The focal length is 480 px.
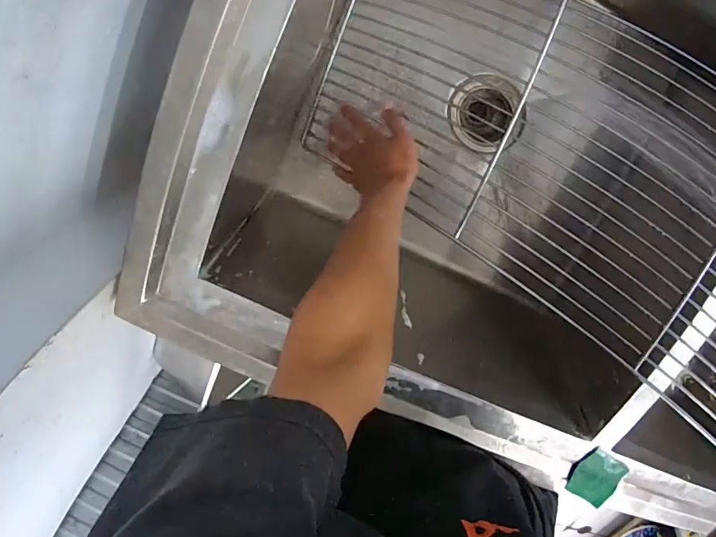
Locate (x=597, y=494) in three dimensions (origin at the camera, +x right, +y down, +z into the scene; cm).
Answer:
(33.6, 29.9, 54.6)

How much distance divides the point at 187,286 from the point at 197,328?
0.154 feet

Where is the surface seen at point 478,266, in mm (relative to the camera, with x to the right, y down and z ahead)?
(188, -4, 734)

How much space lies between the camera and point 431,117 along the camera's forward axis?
64.6 centimetres

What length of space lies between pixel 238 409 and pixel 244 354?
0.21 meters

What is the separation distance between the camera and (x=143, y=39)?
459 millimetres

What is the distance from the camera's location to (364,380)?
0.33 meters

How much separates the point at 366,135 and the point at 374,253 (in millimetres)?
238

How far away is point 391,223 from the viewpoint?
477mm

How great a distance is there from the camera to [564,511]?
1830 mm

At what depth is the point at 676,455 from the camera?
64.0cm

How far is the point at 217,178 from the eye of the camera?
16.30 inches

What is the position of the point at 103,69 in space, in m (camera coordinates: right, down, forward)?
(-0.255, -0.210, 0.414)

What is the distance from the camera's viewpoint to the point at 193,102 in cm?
37.2

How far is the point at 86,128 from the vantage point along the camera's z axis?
0.44 m
